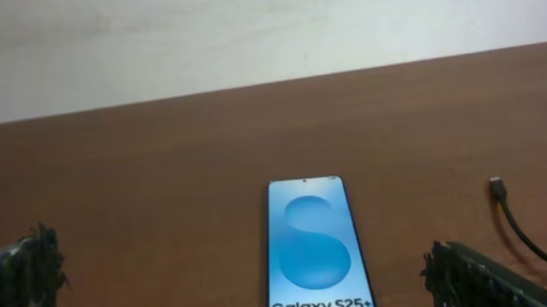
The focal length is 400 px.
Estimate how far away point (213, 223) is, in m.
0.38
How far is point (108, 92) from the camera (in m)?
0.62
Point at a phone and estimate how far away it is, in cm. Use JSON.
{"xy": [321, 300], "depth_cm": 28.2}
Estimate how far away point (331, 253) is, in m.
0.32
